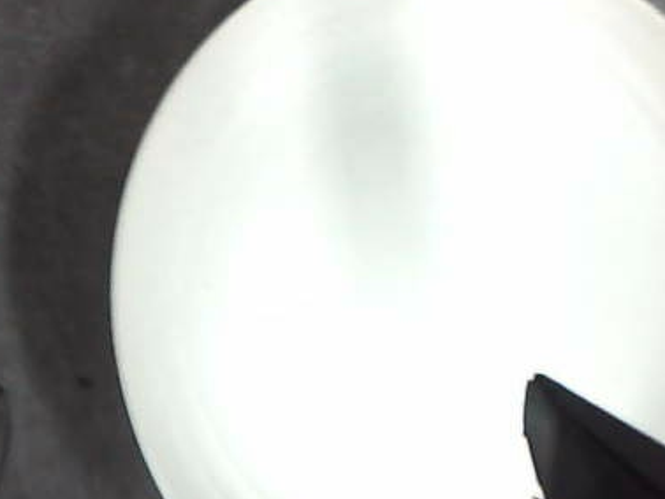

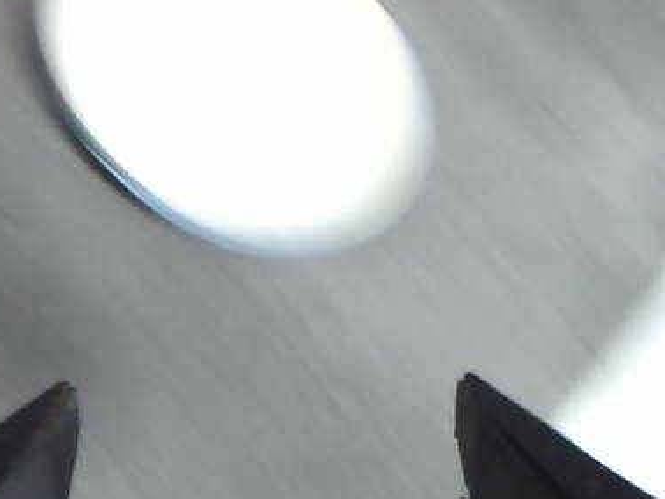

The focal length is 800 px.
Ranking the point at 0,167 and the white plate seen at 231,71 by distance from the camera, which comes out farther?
white plate seen at 231,71
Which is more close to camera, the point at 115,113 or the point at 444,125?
point at 115,113
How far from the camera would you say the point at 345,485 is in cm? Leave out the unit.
37.8
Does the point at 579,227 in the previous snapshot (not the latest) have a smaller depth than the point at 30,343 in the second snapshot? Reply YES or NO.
YES
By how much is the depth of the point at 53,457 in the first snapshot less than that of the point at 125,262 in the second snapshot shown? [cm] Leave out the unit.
15.4
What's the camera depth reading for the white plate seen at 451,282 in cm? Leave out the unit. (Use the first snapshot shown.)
24.8
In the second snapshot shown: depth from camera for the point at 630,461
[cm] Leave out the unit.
45.2
